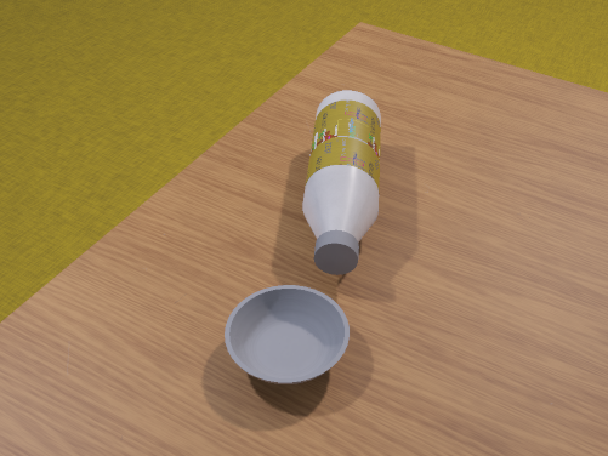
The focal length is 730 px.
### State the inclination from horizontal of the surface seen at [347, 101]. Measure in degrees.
3 deg

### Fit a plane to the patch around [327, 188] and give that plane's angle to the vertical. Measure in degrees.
57 deg

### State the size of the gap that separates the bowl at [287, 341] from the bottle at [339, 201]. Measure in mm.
21 millimeters

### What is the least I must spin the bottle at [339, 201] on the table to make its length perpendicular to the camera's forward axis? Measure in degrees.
85 deg

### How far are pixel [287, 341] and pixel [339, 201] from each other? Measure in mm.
103 millimeters

